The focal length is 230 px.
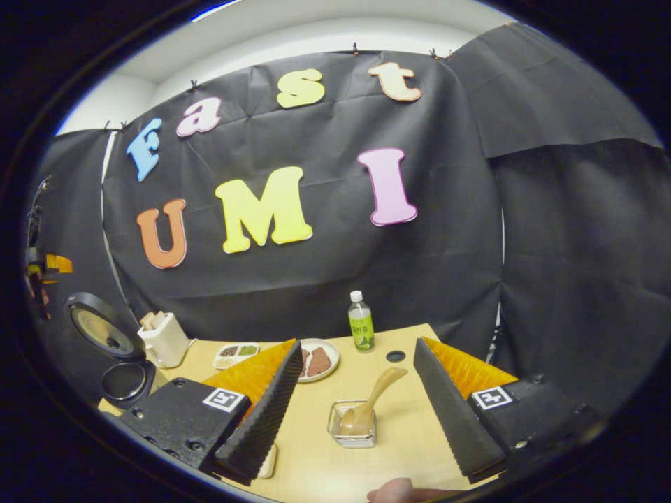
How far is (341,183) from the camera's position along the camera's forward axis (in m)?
0.763

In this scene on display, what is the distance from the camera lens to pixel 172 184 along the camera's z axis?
0.715 metres

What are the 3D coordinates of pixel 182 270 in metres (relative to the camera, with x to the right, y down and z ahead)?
(-0.651, 0.087, 0.783)

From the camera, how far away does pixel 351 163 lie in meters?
0.751

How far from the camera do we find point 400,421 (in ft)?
1.003

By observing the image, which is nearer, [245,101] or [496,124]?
[496,124]

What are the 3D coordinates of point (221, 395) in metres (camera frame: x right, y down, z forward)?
(-0.049, 0.067, 0.066)

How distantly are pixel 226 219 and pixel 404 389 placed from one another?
845mm

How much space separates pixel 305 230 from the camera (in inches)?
31.24

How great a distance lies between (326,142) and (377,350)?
816mm

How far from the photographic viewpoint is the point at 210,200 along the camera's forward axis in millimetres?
764

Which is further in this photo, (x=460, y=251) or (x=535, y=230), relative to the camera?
(x=460, y=251)

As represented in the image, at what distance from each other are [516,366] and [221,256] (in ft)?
4.502

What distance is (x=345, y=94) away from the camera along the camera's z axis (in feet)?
2.293

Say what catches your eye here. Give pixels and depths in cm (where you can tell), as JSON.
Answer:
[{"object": "spoon", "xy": [370, 405], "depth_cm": 28.0}, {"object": "table", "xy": [404, 432]}, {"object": "small tray", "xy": [235, 355], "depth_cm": 62.3}, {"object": "small clear holder", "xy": [352, 426]}]

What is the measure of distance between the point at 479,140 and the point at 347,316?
999mm

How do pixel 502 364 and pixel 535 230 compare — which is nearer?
pixel 535 230

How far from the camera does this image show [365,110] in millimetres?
706
